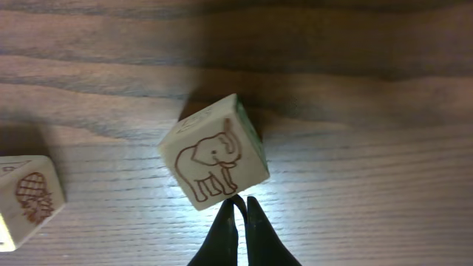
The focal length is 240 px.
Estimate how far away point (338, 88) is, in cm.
10.1
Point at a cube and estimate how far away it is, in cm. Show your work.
Pixel: (32, 198)
Edge pixels: (32, 156), (32, 234)
Span in the image = 234 - 156 = 78 px
Physical span: about 3.5 cm
Distance = focal length * physical span / span in the image = 240 * 3.5 / 78 = 10.8 cm
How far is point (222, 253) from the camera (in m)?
0.06
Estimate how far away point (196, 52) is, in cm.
9.9
